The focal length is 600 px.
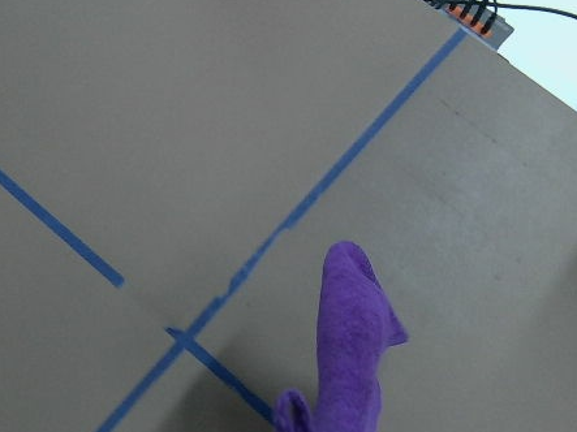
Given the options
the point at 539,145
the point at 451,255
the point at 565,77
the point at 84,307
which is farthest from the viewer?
the point at 565,77

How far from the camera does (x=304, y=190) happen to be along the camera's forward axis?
21.23 inches

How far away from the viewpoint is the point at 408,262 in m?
0.525

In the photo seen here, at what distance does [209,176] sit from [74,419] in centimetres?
23.2

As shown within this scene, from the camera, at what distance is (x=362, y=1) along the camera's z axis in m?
0.606

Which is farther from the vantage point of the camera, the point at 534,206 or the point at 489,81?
the point at 489,81

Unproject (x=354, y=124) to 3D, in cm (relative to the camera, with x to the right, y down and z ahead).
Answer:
(6.1, -8.4, 56.3)

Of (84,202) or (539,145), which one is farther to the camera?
(539,145)

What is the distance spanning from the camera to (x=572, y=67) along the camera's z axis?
0.690 meters

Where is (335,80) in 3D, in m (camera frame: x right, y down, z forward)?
(0.044, -0.128, 0.576)

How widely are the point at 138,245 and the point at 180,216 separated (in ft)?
0.143

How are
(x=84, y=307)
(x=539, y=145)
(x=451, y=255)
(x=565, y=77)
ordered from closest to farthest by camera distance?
(x=84, y=307) → (x=451, y=255) → (x=539, y=145) → (x=565, y=77)

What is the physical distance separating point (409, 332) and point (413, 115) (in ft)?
0.665

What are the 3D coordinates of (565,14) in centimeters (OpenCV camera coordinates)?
(31.7, -23.0, 71.4)

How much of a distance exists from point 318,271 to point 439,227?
116 millimetres

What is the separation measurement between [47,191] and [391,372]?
0.333m

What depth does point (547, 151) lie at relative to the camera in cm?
56.8

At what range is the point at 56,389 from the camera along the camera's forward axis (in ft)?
1.542

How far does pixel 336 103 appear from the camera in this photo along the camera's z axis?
1.867 feet

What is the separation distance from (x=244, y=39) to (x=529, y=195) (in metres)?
0.302

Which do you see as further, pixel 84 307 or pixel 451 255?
pixel 451 255

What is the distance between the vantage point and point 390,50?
0.590 m

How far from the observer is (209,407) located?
474mm
